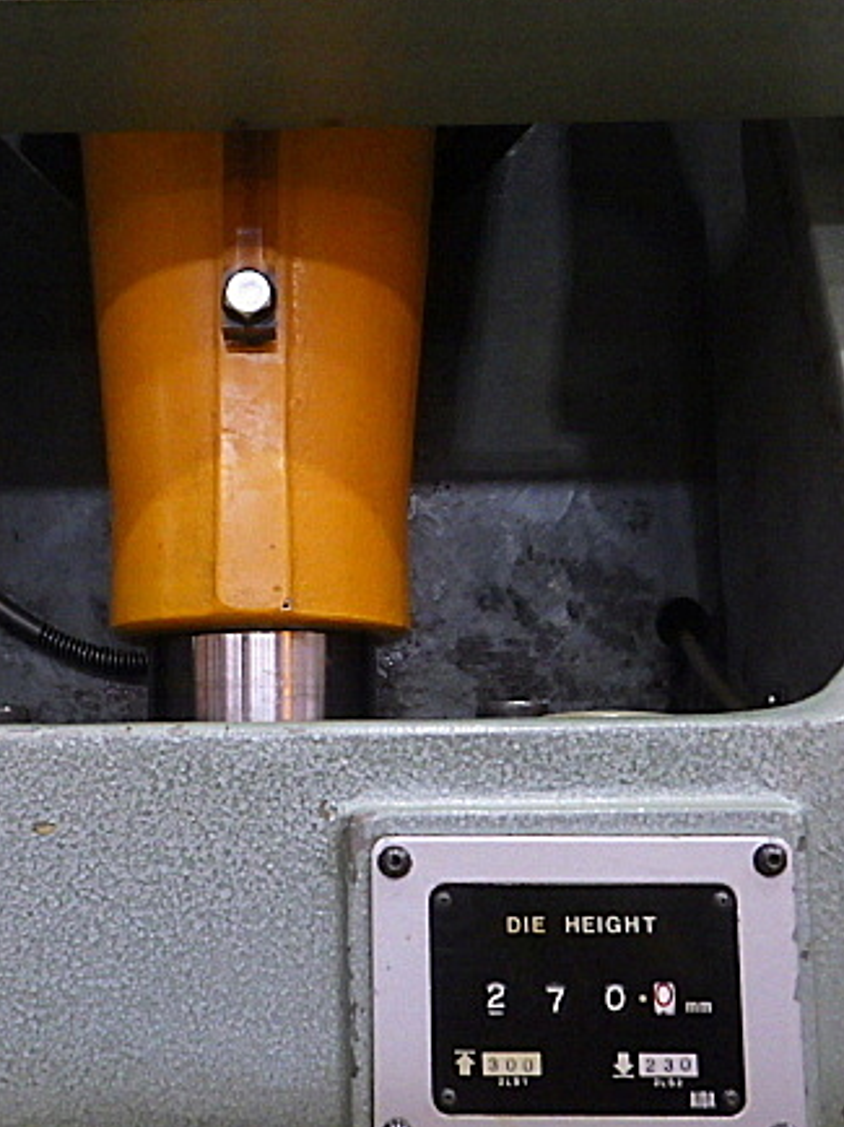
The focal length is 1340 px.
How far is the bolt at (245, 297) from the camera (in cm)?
52.0
